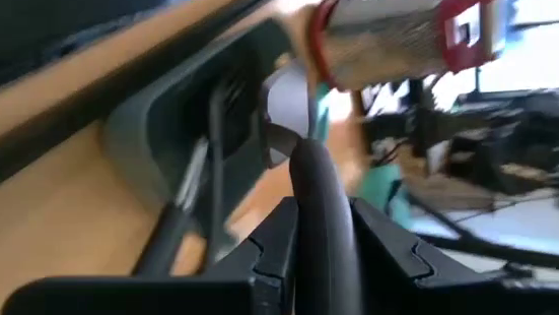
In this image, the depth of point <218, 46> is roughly 26 cm.
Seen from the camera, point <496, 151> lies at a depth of 41 cm.
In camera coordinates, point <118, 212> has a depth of 28 cm.
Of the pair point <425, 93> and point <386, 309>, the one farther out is point <425, 93>.
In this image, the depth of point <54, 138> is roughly 22 cm.
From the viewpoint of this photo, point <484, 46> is 45 cm away.
